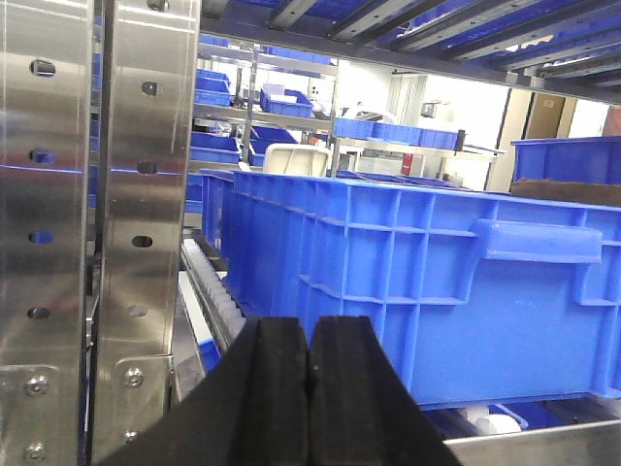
What's the depth to the blue bin at [437, 282]?
Answer:
The depth is 13.7 in.
Depth to the spot at [218, 292], please.
Answer:
I'd say 24.8 in.
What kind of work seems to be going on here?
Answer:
Handling or storing plastic bins
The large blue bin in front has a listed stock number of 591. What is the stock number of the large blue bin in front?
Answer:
Stock number 591
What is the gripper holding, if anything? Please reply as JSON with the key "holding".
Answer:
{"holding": null}
need distance pixel [504, 437] to pixel [328, 34]
Answer:
Close to 36.1 in.
So how far away from us is pixel [273, 323] in this picture?
Answer:
I'd say 4.2 in.
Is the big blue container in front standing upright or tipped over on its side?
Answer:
It is standing upright.
